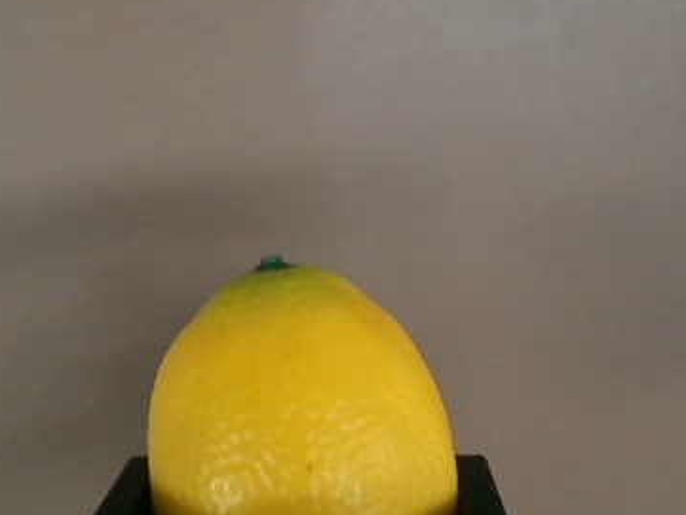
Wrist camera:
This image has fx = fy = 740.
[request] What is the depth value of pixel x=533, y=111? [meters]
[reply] Maybe 0.287 m.
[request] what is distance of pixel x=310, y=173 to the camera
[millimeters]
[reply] I'd say 291 mm.
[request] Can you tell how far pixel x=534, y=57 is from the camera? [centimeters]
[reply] Roughly 28.3 cm.
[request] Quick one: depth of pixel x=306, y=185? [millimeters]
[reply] Somewhere near 292 mm.
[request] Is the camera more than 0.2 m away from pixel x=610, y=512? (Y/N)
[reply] Y
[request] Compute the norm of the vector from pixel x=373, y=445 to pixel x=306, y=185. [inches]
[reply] It's about 6.9 in.
